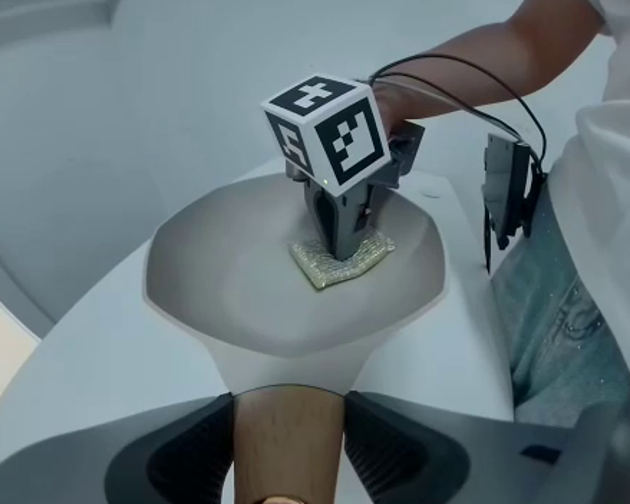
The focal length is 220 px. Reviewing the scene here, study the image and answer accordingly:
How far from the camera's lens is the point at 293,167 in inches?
8.68

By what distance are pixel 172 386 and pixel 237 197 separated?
26.6 centimetres

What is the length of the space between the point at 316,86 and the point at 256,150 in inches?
30.44

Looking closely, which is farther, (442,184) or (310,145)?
(442,184)

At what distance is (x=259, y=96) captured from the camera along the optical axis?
0.717m

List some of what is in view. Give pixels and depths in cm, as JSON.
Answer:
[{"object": "scrubber", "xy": [346, 266], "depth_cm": 27.2}]

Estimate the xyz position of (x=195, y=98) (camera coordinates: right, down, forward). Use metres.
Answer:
(-0.470, -0.670, 0.758)

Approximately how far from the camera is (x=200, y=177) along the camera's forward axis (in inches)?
39.15

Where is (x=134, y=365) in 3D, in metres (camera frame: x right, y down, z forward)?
(-0.205, 0.124, 0.174)

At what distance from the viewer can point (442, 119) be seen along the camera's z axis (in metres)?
0.601

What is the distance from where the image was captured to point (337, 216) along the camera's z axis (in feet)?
0.799

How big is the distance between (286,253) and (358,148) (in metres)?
0.173

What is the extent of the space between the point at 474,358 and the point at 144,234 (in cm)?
154.7

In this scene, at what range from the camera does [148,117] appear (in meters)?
0.843

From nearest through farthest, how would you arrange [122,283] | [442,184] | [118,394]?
1. [118,394]
2. [122,283]
3. [442,184]

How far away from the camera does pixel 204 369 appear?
0.597 feet

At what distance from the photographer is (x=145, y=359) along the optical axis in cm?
18.2

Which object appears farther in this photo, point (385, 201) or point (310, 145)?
point (385, 201)
